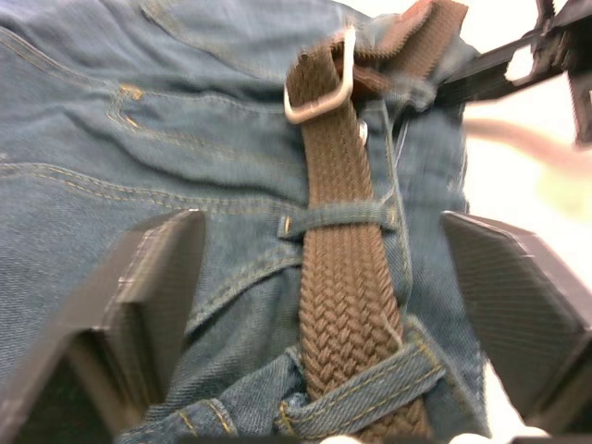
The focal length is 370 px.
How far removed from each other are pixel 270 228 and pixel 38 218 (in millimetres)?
114

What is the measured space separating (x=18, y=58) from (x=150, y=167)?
5.58 inches

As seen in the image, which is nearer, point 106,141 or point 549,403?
point 549,403

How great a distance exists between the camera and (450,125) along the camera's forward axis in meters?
0.239

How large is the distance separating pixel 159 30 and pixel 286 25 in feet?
0.360

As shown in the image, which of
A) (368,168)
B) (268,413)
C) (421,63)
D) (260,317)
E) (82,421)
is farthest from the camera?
(421,63)

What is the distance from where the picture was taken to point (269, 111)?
0.767 feet

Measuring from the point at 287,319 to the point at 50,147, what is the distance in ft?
0.559

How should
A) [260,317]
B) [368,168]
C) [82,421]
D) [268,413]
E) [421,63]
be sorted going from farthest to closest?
[421,63], [368,168], [260,317], [268,413], [82,421]

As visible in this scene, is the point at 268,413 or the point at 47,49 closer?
the point at 268,413

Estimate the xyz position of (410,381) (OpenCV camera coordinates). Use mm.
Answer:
(40, 54, 117)

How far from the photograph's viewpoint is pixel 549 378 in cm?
6.4

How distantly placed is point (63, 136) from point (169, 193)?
8.2 centimetres

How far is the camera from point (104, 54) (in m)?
0.265

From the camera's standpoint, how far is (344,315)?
13.6 centimetres

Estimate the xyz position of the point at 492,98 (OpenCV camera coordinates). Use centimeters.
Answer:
(14.1, -8.4, 24.7)

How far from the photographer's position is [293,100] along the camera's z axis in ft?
0.666

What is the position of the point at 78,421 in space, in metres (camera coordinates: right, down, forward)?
(-0.037, 0.035, 0.061)

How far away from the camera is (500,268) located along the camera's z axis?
0.076 metres

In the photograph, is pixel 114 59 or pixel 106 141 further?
pixel 114 59

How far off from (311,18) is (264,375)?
322 mm

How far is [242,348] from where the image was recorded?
0.450ft

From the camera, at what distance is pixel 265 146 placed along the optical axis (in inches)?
8.33
